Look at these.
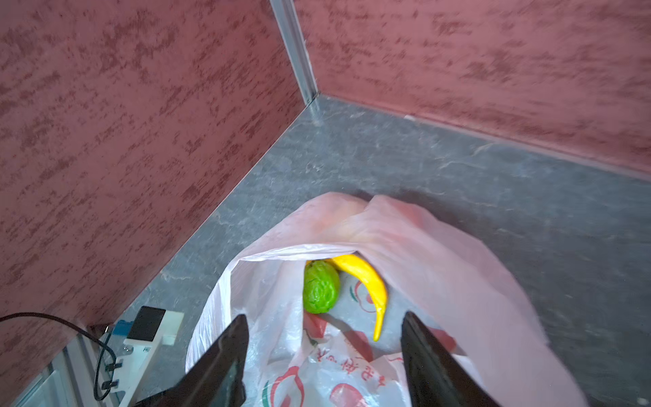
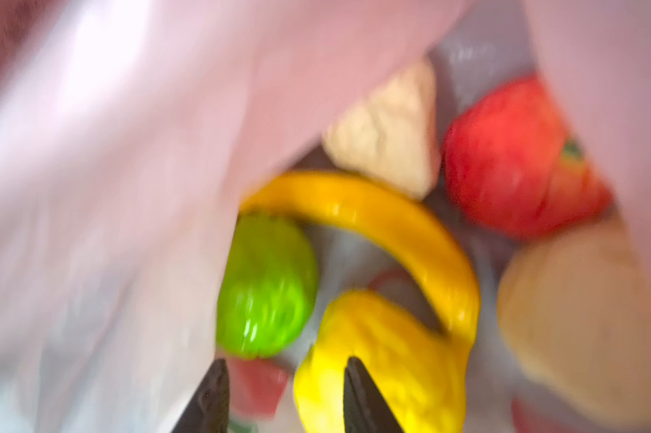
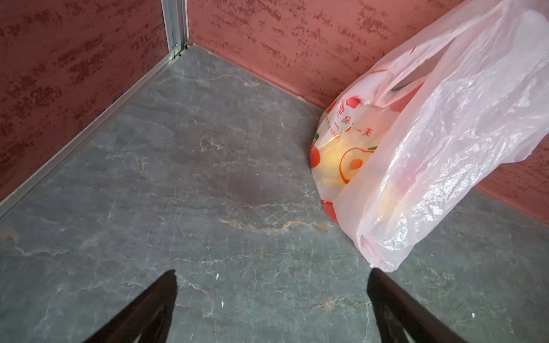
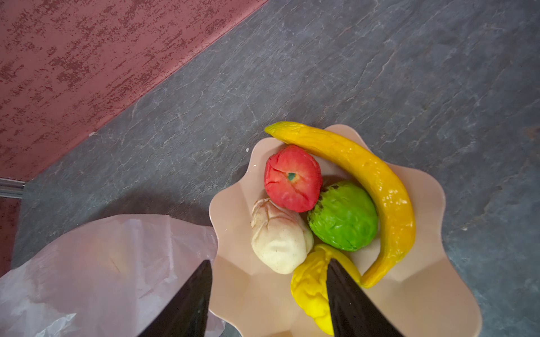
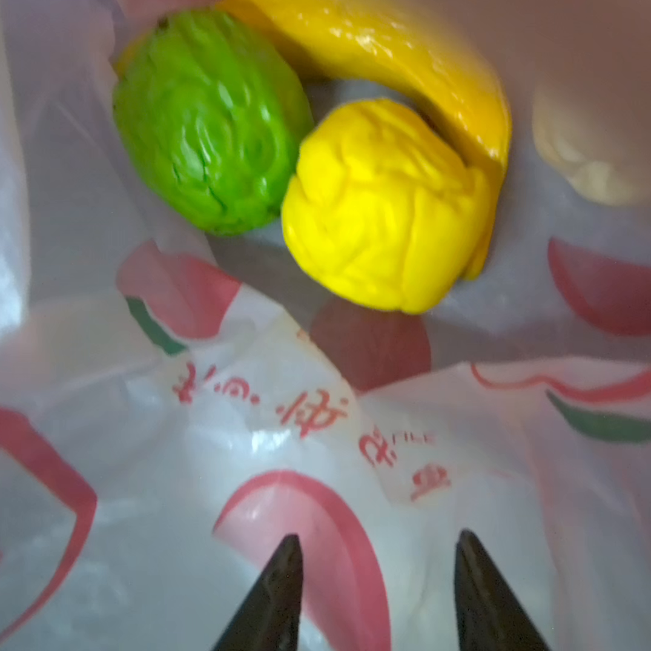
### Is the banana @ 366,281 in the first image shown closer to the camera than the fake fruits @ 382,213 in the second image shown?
Nope.

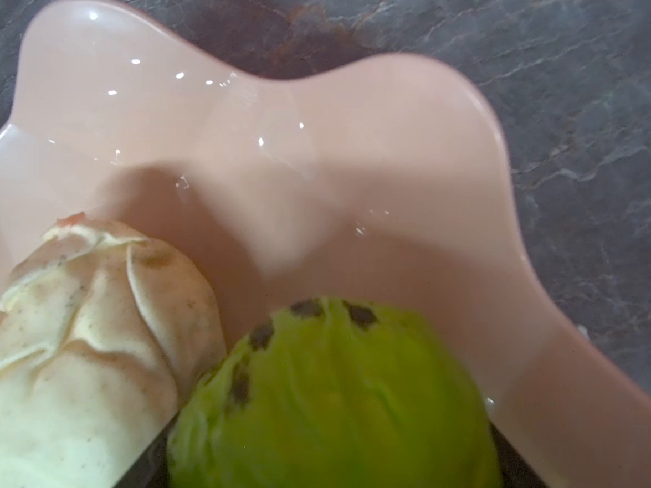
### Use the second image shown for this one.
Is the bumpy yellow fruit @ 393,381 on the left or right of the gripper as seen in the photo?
Right.

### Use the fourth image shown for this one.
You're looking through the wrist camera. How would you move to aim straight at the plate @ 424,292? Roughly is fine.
Right 138 millimetres; down 80 millimetres.

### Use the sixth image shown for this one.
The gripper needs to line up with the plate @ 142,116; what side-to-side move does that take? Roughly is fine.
Left 53 millimetres.

